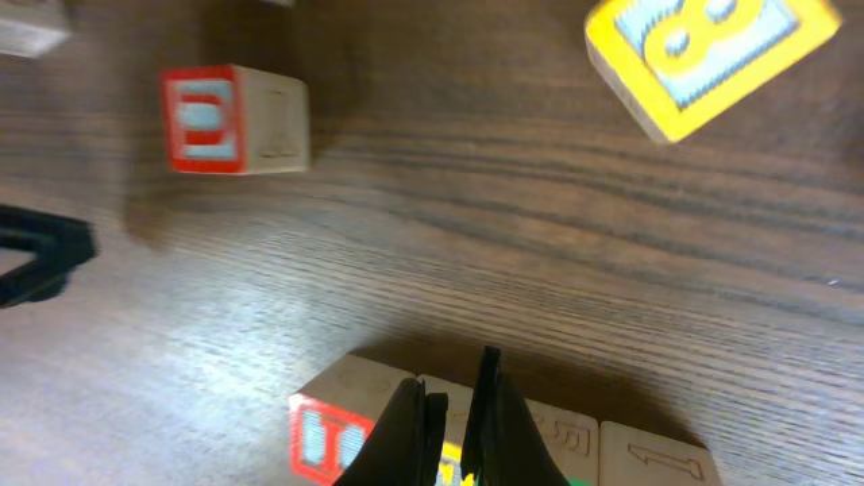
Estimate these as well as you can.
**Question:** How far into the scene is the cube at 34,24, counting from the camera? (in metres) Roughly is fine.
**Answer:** 0.17

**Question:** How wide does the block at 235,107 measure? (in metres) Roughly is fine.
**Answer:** 0.03

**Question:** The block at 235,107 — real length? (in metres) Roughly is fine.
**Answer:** 0.04

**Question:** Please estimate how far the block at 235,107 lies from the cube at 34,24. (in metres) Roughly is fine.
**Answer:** 0.12

